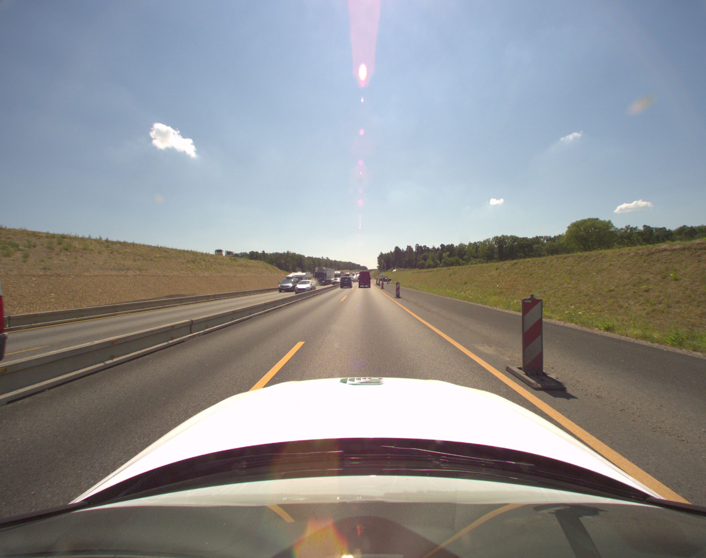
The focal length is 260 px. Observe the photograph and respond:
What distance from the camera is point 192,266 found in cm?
7457

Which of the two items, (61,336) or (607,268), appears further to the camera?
(607,268)

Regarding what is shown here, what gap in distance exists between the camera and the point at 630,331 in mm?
7665

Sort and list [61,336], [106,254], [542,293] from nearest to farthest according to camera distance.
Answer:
[61,336], [542,293], [106,254]

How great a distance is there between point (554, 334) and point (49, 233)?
2837 inches

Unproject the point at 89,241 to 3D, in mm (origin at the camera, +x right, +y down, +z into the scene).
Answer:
(-53089, -7041, 52281)

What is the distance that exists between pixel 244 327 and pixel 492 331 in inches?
301

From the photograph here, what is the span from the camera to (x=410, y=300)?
18302 mm

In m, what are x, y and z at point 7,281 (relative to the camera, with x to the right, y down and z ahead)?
(-5.37, 0.06, 4.05)

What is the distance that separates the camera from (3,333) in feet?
13.0

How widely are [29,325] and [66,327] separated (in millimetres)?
500

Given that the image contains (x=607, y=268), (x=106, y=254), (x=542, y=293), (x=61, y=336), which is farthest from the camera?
(x=106, y=254)

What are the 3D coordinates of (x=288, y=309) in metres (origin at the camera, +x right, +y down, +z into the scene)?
(-3.70, 1.65, 13.97)

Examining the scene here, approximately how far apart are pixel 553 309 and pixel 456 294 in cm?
1132

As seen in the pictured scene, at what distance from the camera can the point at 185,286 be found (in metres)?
53.2

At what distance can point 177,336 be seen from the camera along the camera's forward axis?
6.52m

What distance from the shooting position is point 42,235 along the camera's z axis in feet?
149

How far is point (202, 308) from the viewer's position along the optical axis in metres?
14.9

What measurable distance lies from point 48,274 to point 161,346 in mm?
2269

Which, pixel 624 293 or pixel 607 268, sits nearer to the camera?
pixel 624 293

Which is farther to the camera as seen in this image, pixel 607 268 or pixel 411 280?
pixel 411 280

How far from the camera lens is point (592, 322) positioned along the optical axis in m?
8.83

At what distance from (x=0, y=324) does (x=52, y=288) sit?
2.68ft
